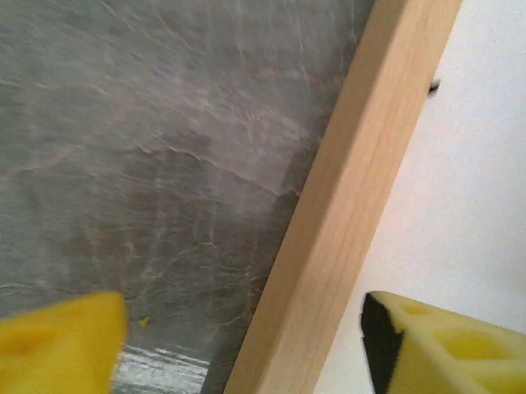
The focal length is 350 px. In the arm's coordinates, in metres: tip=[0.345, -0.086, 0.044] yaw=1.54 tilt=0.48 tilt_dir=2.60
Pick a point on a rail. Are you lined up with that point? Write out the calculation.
Rail: at (348, 190)
Where the gripper would land: (219, 274)
Error right in the image: about 0.037 m
Error up in the image: about 0.030 m
Image right, in the arm's axes = (cos(yaw), sin(yaw)) = (cos(1.54), sin(1.54)) = (0.031, 1.000)
Image up, in the arm's axes = (-sin(yaw), cos(yaw)) = (-1.000, 0.031)
Move = error right * image right + error up * image up = 0.037 * (0.031, 1.000) + 0.030 * (-1.000, 0.031) = (-0.029, 0.038) m
New position = tip + move = (0.345, -0.086) + (-0.029, 0.038) = (0.316, -0.048) m
Distance to move = sqrt((-0.029)^2 + 0.038^2) = 0.048 m
Lined up (within 0.02 m)? 0.048 >= 0.02, so no
